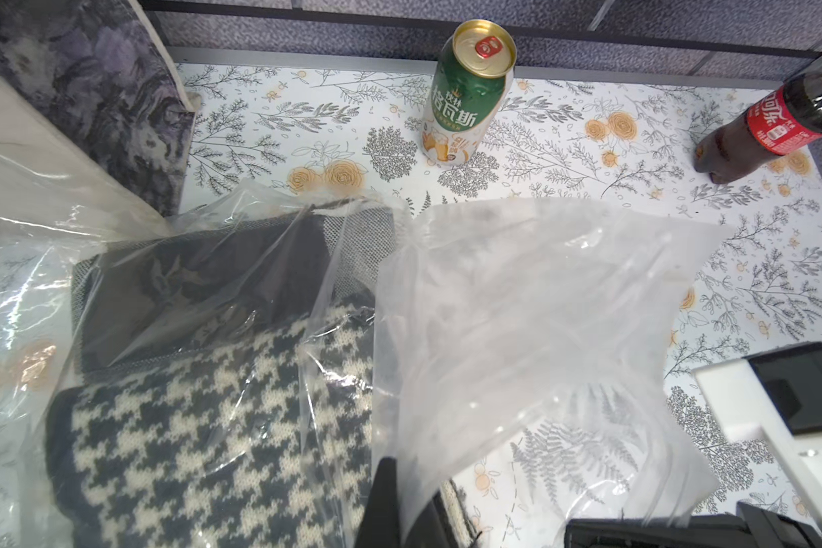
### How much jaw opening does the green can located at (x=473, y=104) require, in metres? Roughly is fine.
~0.06 metres

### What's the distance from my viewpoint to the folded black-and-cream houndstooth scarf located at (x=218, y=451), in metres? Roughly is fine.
~0.20 metres

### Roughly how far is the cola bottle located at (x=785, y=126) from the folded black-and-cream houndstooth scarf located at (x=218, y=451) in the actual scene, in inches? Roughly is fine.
~22 inches

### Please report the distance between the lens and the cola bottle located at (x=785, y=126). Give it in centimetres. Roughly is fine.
~34 centimetres

